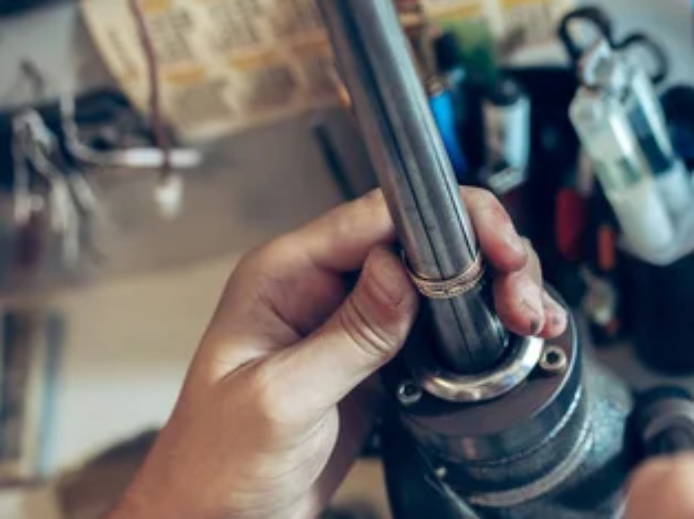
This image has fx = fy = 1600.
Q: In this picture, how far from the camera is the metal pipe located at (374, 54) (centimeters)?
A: 41.6
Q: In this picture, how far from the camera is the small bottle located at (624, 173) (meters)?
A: 0.613
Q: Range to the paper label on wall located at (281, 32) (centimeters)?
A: 65.4
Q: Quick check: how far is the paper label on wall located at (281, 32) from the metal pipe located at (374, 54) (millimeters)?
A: 247
